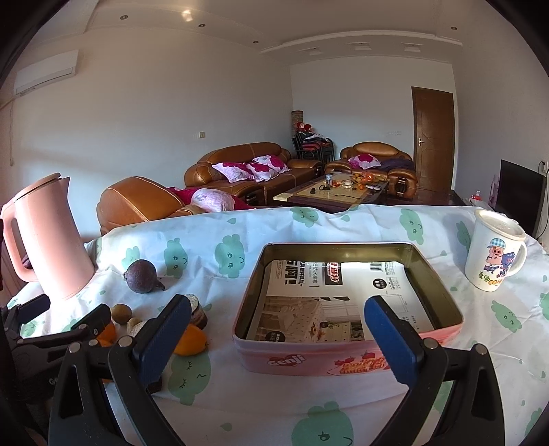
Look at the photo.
- distance from camera to the spot at pixel (x=361, y=352)?
1. 0.13 m
2. 0.26 m
3. 0.54 m
4. 0.06 m
- 1
- Can you estimate how far the spot at pixel (x=412, y=188) is from the spot at pixel (x=126, y=161)?
1. 3.83 m
2. 2.18 m
- 1
- camera to the spot at pixel (x=345, y=78) distance pls
1. 12.68 m
2. 6.42 m
3. 3.25 m
4. 25.04 m
- 3
- Along the viewing direction, how far away is the spot at pixel (x=404, y=353)?
1. 0.17 m
2. 0.08 m
3. 0.12 m
4. 0.06 m
- 4
- Report the depth value at the spot at pixel (x=126, y=161).
1. 0.90 m
2. 0.47 m
3. 1.73 m
- 3
- Depth estimate for the spot at pixel (x=392, y=87), please.
1. 2.87 m
2. 5.74 m
- 1
- Estimate the camera's range to the spot at pixel (x=412, y=188).
1. 5.03 m
2. 9.42 m
3. 2.69 m
4. 1.44 m
- 3
- depth from camera for the spot at pixel (x=259, y=150)
1. 1.69 m
2. 3.15 m
3. 5.85 m
4. 10.87 m
- 2
